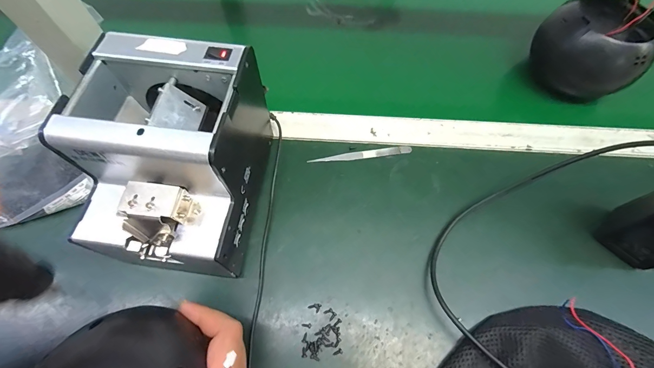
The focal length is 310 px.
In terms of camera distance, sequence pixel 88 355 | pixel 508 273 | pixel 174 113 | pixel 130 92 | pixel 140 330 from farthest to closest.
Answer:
pixel 508 273 > pixel 130 92 > pixel 174 113 > pixel 140 330 > pixel 88 355

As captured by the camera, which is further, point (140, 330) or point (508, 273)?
point (508, 273)

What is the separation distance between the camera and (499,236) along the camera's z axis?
1.156ft

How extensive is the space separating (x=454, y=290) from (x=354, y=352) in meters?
0.120

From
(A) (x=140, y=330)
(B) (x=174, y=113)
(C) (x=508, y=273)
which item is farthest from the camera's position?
(C) (x=508, y=273)

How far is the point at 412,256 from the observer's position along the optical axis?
33.6 cm

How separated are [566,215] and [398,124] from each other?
0.724ft

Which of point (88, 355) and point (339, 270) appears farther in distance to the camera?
point (339, 270)

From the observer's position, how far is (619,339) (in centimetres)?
28.0

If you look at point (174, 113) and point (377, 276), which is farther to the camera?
point (377, 276)

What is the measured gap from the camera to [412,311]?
31.3 centimetres

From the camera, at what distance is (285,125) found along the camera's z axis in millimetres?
397

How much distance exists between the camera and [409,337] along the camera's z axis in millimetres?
303

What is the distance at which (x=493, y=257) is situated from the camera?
0.340 meters

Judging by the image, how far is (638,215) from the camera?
29.6cm

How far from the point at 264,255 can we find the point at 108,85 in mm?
211

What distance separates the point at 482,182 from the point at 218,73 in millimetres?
312

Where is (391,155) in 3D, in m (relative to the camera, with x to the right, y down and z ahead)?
(0.080, -0.035, 0.387)

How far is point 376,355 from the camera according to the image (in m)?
0.294

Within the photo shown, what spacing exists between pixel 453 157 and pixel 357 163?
120mm

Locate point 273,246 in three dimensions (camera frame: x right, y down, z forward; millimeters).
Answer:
(-58, 67, 334)

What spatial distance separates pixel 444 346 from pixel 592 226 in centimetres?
22.3

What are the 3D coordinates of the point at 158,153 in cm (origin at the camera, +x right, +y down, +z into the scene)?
(-12.0, -2.2, 22.3)
